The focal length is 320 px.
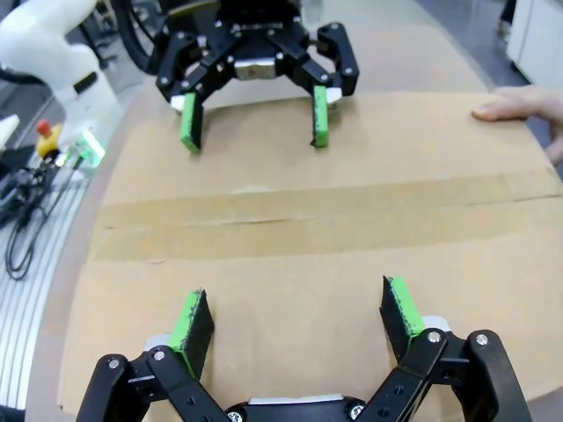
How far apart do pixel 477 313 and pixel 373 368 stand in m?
0.056

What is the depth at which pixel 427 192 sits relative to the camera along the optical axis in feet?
0.579

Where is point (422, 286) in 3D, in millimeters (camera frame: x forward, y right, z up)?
(139, 65, -33)

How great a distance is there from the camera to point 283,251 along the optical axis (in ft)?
0.531

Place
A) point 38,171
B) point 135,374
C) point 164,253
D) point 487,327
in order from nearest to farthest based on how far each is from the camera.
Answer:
point 135,374, point 487,327, point 164,253, point 38,171

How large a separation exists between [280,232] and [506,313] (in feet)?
0.408

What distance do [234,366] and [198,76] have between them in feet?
0.670

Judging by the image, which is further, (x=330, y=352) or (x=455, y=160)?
(x=455, y=160)

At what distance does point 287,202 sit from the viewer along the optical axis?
183 millimetres

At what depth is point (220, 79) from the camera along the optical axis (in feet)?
0.793

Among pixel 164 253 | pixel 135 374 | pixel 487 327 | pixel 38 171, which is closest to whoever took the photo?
pixel 135 374

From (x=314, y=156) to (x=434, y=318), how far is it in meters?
0.132

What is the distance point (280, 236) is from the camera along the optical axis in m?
0.168

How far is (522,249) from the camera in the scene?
0.142m

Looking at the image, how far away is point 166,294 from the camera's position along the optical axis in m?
0.153

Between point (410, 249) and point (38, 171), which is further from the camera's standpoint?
point (38, 171)

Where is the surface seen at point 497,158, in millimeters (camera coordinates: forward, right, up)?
(185, 146, 40)

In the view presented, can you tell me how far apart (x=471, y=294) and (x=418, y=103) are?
0.161 metres

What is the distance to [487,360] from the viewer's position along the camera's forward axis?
7.1 centimetres

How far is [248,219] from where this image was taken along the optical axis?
0.178 meters

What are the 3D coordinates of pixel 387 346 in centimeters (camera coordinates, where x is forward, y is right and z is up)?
(12.3, 4.3, -5.5)

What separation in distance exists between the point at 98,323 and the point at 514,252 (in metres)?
0.229

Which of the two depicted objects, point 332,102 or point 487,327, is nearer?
point 487,327
